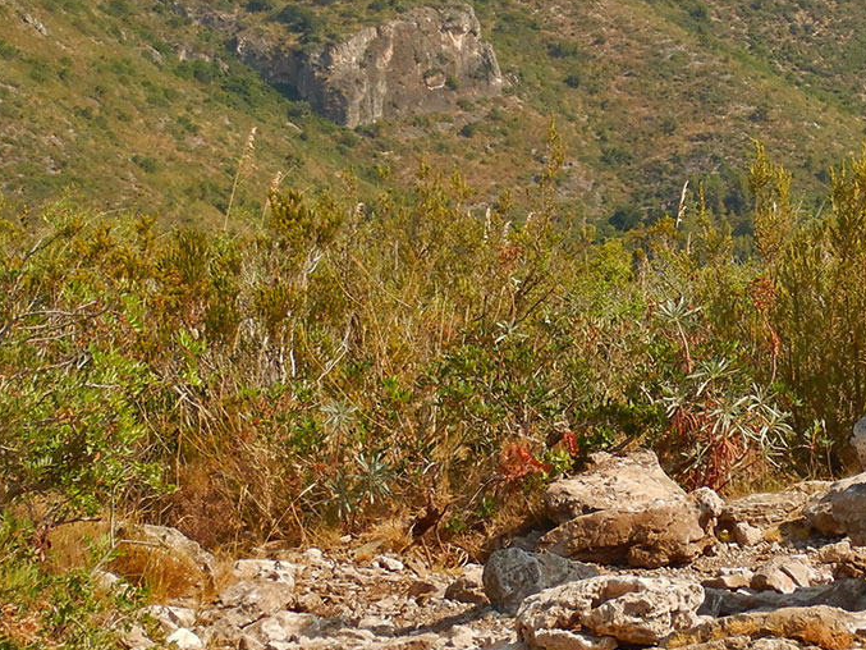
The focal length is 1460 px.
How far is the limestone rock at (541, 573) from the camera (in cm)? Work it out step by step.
Opposite edges: (493, 606), (595, 565)
Physical size ≈ 36.4 cm
Apparent size = √((595 - 493)² + (606 - 565)²) = 110 px
Depth = focal length × physical size / apparent size = 1460 × 36.4 / 110 = 483.1 cm
